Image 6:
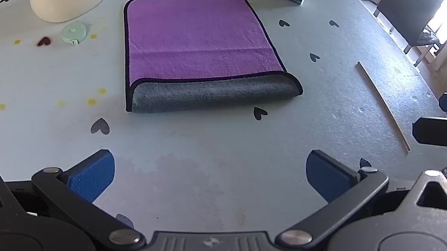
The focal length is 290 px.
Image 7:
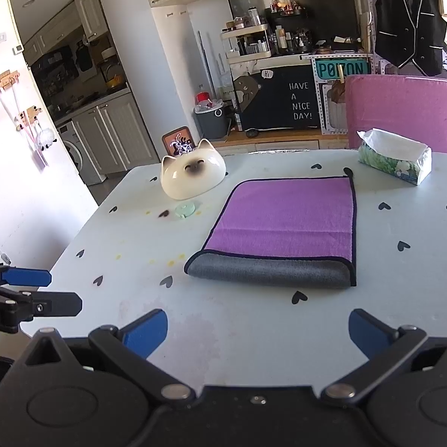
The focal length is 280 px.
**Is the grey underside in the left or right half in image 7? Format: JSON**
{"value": "right"}

